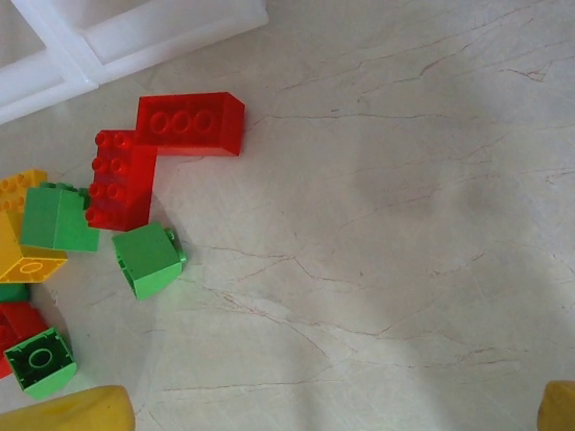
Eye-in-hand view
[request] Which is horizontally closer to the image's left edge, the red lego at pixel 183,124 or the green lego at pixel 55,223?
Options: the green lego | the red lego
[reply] the green lego
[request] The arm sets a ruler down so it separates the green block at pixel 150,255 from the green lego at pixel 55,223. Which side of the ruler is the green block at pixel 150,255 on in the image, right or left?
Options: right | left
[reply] right
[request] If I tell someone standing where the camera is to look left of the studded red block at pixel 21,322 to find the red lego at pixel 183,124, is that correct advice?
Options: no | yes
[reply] no
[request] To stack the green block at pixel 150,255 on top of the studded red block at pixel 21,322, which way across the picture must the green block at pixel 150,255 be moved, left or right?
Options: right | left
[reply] left
